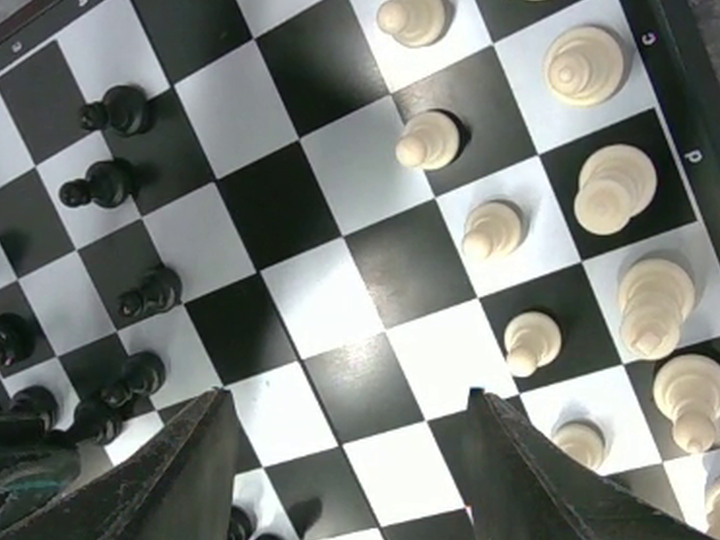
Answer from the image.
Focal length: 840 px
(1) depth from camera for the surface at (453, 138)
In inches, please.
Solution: Somewhere near 9.0 inches.
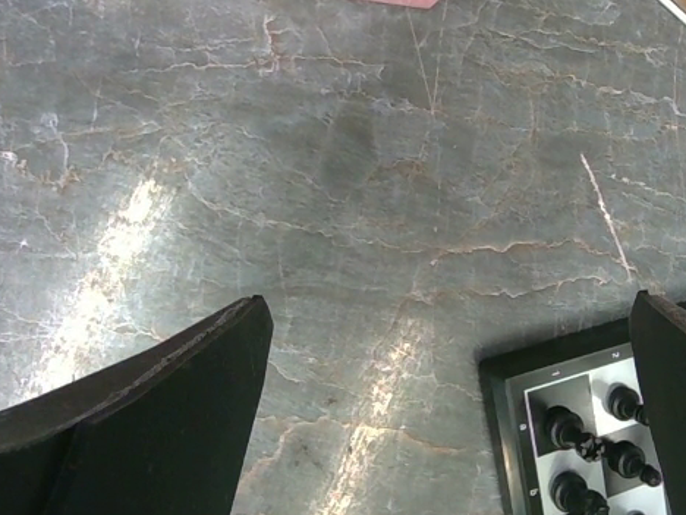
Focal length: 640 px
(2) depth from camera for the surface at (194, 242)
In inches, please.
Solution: Somewhere near 10.4 inches.
